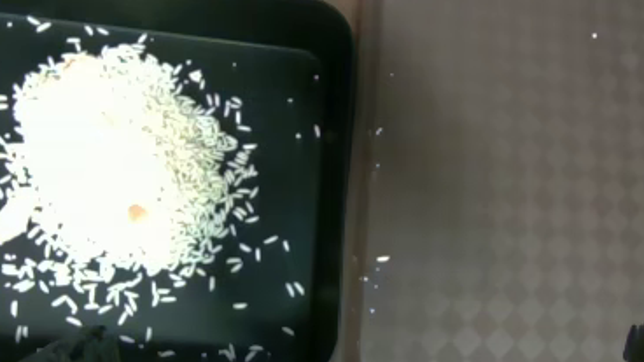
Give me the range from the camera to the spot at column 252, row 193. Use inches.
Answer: 11.7 inches.
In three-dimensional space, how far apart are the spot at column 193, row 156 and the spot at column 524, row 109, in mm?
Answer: 188 millimeters.
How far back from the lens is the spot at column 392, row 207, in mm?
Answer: 302 millimeters.
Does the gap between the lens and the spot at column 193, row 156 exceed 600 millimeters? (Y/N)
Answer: N.
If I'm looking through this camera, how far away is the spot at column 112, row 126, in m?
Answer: 0.293 meters.
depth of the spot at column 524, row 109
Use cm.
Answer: 32.4 centimeters.
